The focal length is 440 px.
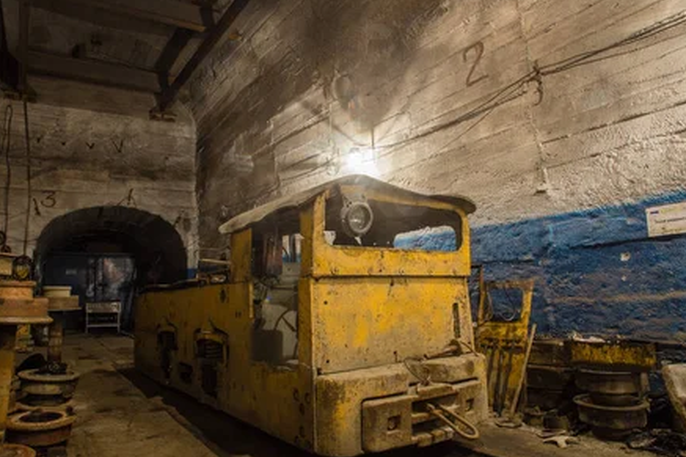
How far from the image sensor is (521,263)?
16.4ft

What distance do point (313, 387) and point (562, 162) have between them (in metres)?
3.63

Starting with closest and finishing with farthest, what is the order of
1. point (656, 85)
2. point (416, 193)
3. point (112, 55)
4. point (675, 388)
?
point (675, 388)
point (416, 193)
point (656, 85)
point (112, 55)

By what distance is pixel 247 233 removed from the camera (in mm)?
3409

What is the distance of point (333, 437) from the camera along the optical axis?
2.50 meters

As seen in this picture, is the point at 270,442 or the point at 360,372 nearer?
the point at 360,372

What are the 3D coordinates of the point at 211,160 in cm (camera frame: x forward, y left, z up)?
(1145, 350, 178)

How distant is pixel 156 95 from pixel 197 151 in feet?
6.09

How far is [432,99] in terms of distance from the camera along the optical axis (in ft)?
19.9

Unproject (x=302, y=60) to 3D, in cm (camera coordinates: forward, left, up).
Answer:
(830, 79, 314)

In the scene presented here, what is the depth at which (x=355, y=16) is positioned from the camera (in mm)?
7297

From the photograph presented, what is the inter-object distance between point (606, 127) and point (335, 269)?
10.8ft

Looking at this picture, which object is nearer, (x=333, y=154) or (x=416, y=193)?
(x=416, y=193)

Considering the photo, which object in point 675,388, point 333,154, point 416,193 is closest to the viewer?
point 675,388

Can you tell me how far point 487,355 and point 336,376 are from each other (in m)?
2.41

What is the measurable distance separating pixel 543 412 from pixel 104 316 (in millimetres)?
13335

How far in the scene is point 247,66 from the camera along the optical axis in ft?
32.1

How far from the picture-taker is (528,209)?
16.4ft

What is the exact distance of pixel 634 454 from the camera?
3.34 meters

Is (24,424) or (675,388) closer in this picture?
(675,388)

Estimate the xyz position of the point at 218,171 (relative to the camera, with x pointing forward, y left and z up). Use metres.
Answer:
(10.98, 3.16, 1.42)

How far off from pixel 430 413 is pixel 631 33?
393cm

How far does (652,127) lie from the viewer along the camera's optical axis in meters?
4.19
